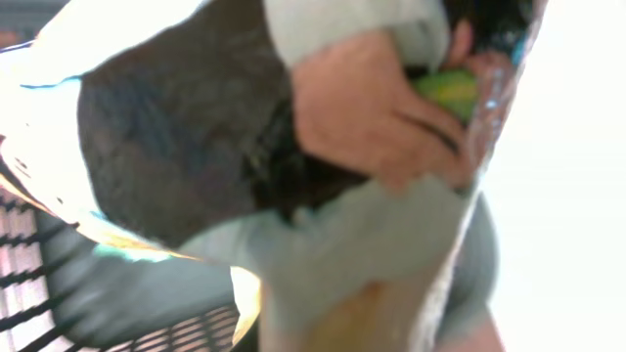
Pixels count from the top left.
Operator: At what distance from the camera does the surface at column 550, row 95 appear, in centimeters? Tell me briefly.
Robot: 47.8 centimeters or so.
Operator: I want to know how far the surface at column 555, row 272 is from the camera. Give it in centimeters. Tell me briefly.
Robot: The surface at column 555, row 272 sits about 50.4 centimeters away.
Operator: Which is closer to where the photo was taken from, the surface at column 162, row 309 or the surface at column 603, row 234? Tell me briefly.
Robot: The surface at column 162, row 309, it seems.
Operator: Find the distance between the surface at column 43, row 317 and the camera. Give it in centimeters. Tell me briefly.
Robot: Close to 32.5 centimeters.
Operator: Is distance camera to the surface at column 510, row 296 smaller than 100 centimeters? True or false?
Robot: True.
